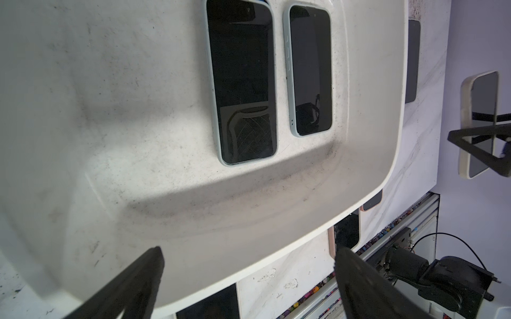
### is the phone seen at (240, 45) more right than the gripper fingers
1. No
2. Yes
1

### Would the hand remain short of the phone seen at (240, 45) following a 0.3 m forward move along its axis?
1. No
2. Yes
1

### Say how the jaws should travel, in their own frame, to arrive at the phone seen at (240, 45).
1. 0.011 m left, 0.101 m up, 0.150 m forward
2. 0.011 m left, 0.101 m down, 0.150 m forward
1

